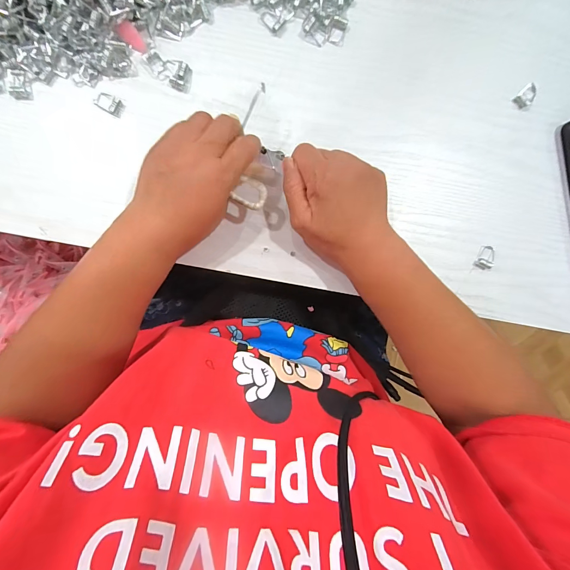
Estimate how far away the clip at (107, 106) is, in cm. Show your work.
Endpoints: (96, 96), (123, 111)
Real size ≈ 2.8 cm
Apparent size = √((123 − 96)² + (111 − 96)²) = 31 px
Focal length ≈ 330 px
Distance from the camera = focal length × real size / apparent size = 330 × 2.8 / 31 = 29.8 cm
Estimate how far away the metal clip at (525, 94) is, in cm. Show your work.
Endpoints: (536, 87), (516, 107)
Real size ≈ 2.9 cm
Apparent size = √((536 − 516)² + (107 − 87)²) = 28 px
Distance from the camera = focal length × real size / apparent size = 330 × 2.9 / 28 = 34.2 cm
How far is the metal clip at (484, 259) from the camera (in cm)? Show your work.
Endpoints: (484, 245), (484, 270)
Real size ≈ 2.5 cm
Apparent size = 270 − 245 = 25 px
Distance from the camera = focal length × real size / apparent size = 330 × 2.5 / 25 = 33.0 cm
